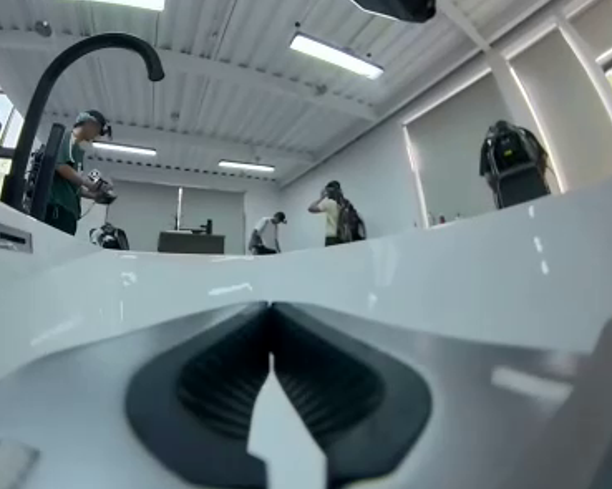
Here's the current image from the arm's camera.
(1) Between the black curved faucet located at (45, 87) and the surface at (111, 58), which is nearer the lens?
Solution: black curved faucet located at (45, 87)
(2) Need the closer of the surface at (349, 264) and the surface at (193, 171) to the camera.
Solution: surface at (349, 264)
(3) Please report the distance between the lens and the surface at (231, 130). (in m) Leave out the unit.
Solution: 4.00
(4) Guess how far the surface at (320, 15) is from the lens. (in m) Leave out the unit.
Solution: 1.90
